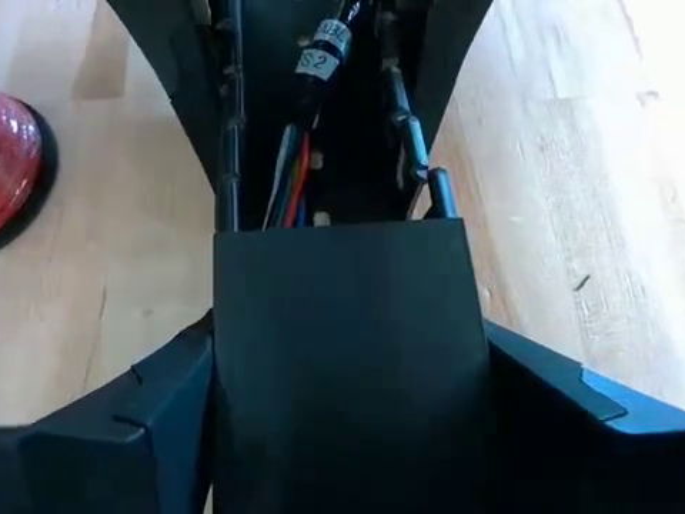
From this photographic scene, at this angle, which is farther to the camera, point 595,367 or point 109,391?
point 595,367

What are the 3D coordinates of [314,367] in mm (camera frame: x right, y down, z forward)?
(-5, 20, 83)

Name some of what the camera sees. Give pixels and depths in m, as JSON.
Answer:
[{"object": "cover bar", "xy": [233, 370], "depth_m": 0.082}]

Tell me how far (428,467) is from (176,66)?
97 millimetres

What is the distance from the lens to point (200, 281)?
0.138 metres

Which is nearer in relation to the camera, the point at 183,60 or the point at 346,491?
the point at 346,491

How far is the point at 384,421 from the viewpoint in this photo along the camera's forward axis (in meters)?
0.081

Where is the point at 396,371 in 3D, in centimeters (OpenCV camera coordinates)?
(0.9, 2.0, 8.3)

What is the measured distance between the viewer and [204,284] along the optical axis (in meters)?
0.138

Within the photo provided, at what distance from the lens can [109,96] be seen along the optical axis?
15.7 cm

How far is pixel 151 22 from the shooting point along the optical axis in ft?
0.316

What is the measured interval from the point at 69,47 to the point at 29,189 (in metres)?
0.058

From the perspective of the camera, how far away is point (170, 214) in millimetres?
144

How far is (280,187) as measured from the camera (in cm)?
10.6

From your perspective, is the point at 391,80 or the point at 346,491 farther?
the point at 391,80

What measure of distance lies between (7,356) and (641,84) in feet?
0.714

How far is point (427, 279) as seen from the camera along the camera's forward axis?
0.290ft

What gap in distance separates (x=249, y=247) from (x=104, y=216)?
0.080m
